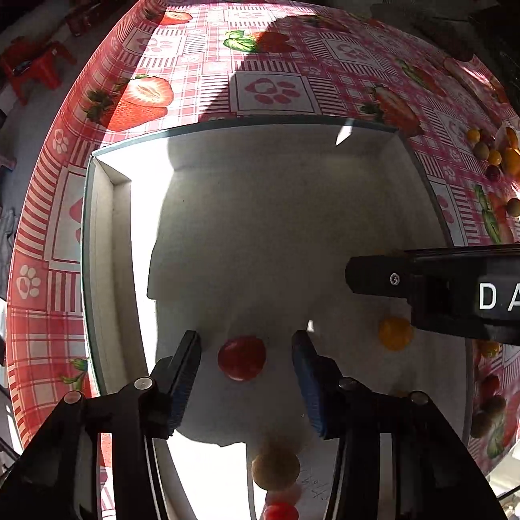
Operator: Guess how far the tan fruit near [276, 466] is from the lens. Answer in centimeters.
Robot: 9.9
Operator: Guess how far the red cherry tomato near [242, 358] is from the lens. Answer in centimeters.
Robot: 11.1
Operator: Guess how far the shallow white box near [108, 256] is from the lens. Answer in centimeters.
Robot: 12.8
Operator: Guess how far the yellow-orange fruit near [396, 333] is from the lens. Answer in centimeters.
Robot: 11.9
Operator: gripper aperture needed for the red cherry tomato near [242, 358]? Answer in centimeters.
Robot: 2.4
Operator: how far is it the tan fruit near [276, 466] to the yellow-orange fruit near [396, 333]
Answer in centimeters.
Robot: 9.8
